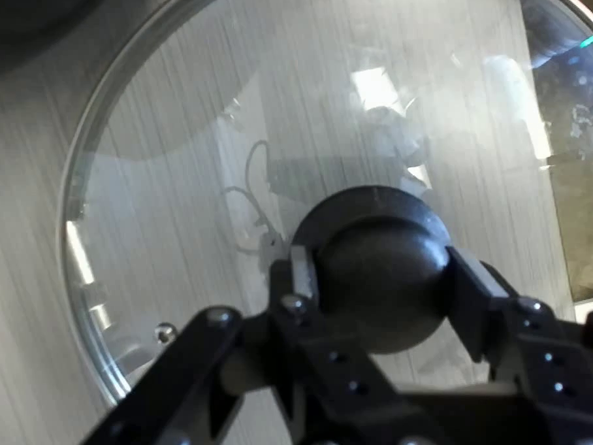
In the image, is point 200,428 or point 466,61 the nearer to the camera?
point 200,428

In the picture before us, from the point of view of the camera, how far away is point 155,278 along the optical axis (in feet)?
0.69

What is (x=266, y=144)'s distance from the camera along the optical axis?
0.657 ft

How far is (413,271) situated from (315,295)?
0.04 meters

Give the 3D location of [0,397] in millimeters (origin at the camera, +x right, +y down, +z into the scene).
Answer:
(-138, 82, 222)

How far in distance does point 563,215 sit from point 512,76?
0.06 meters

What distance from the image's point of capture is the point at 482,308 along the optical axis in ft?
0.45

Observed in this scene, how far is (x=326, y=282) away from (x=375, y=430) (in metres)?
0.08

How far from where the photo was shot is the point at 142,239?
20.7 centimetres

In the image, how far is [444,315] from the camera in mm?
159

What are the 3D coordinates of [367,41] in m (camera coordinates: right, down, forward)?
(0.028, -0.073, 0.194)

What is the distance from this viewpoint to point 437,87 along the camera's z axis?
0.643ft

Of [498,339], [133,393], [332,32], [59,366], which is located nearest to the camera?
[133,393]

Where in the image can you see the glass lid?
[176, 183]

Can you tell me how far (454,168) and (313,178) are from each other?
59 mm

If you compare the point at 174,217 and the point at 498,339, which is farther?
the point at 174,217

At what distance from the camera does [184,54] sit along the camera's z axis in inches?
7.70

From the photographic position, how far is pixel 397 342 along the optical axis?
15.7 cm
